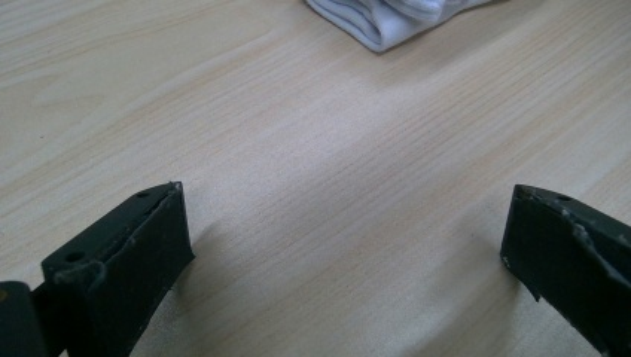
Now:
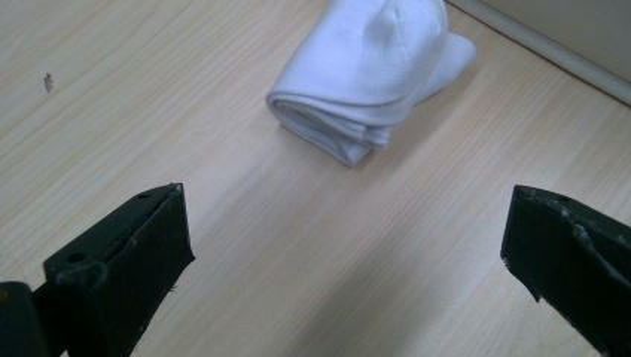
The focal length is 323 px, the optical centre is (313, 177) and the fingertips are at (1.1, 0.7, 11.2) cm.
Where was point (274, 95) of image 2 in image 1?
out of view
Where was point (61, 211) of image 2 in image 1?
out of view
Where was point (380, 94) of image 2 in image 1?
out of view
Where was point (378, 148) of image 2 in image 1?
[426, 18]
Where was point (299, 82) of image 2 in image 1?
out of view
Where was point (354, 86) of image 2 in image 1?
out of view
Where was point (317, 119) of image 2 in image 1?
out of view
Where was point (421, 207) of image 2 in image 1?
[470, 115]
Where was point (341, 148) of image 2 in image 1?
[375, 23]
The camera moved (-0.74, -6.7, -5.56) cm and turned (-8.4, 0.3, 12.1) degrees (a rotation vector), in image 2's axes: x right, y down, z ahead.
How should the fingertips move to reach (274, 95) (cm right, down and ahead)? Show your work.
In image 1: out of view, so can't triangulate
Depth: about 16.1 cm
Right of the camera = (x - centre x) * depth / focal length = (274 - 313) * 16.1 / 323 = -1.9 cm
Down from the camera = (y - centre y) * depth / focal length = (95 - 177) * 16.1 / 323 = -4.1 cm
From the fingertips = (right, down, depth) - fingertips = (-1.9, -4.1, 16.1) - (1.1, 0.7, 11.2) = (-3.0, -4.8, 4.9) cm
Between the fingers? no
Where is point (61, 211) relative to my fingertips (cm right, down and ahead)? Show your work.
In image 1: out of view, so can't triangulate
Depth: about 18.5 cm
Right of the camera: about -14.6 cm
Down from the camera: about 2.0 cm
From the fingertips = (right, down, depth) - fingertips = (-14.6, 2.0, 18.5) - (1.1, 0.7, 11.2) = (-15.7, 1.3, 7.3) cm
Between the fingers? no
